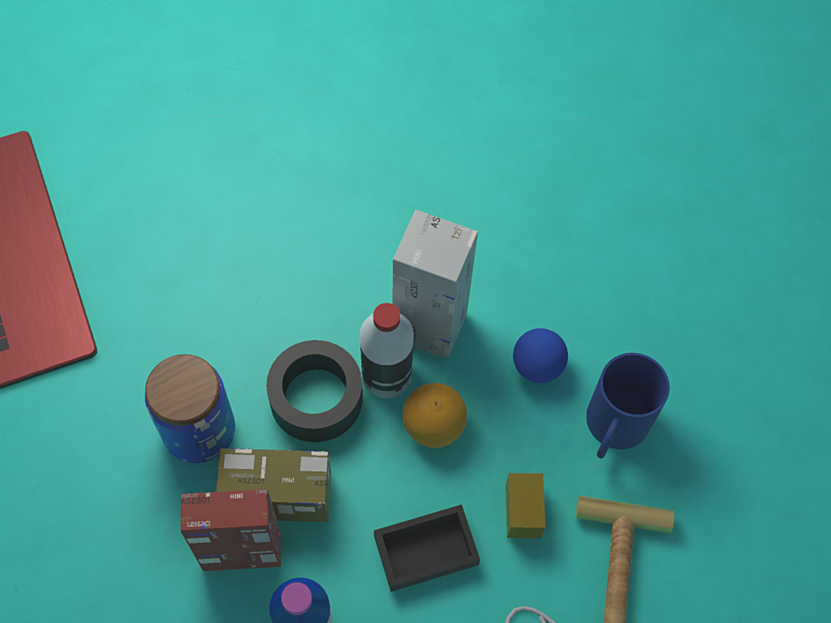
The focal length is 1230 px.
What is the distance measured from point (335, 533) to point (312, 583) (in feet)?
0.48

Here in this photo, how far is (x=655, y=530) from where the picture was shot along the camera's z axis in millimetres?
1424

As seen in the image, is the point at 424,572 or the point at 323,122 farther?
the point at 323,122

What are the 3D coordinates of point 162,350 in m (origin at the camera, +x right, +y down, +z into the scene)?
(-0.312, 0.049, 1.522)

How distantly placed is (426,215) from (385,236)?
23.6 cm

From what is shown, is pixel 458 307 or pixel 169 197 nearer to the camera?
pixel 458 307

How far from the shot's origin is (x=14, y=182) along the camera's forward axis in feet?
5.27

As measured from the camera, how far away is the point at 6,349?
1505 mm

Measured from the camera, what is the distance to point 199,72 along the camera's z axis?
1702 millimetres

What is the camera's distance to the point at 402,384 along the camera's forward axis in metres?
1.48

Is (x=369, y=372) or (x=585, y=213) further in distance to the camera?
(x=585, y=213)

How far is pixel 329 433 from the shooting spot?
4.775 ft

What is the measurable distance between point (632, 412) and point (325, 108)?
586 mm

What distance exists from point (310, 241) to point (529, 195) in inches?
11.62

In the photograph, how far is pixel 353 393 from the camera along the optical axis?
145.1cm

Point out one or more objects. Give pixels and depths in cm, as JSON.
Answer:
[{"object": "ball", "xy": [540, 355], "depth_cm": 145.9}]

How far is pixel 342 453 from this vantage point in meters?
1.47

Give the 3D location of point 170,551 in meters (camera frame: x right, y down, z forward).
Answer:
(-0.282, 0.275, 1.414)
